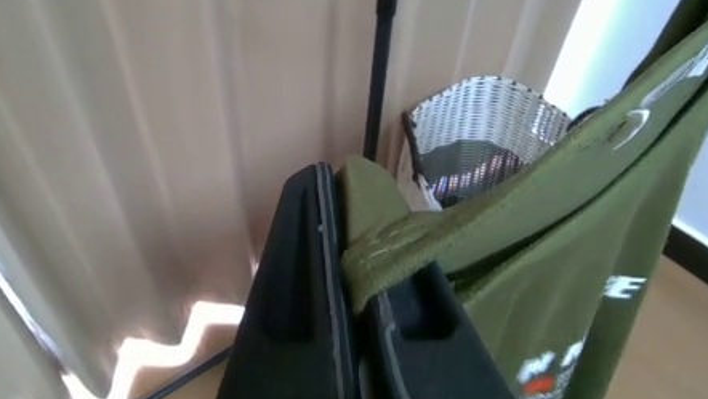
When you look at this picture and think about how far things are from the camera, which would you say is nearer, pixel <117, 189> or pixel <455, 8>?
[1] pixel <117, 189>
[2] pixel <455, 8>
1
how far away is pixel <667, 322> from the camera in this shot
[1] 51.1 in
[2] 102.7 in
1
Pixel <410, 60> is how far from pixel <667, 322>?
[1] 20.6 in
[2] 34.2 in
2
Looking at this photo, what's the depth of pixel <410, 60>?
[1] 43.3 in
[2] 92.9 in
1
